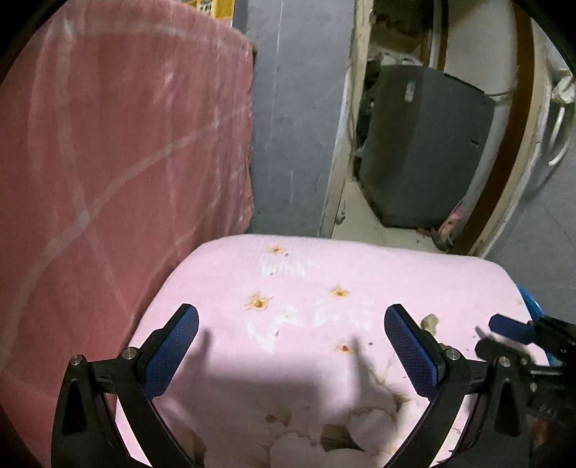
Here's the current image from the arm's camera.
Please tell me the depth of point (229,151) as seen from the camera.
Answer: 31.2cm
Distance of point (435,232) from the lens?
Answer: 106.1cm
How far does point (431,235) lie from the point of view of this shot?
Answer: 108.9cm
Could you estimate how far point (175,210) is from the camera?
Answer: 19.9cm
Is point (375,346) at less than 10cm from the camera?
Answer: No
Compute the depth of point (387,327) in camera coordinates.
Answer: 10.1cm
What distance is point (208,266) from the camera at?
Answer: 19.0cm
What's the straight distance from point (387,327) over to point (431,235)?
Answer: 125.2cm
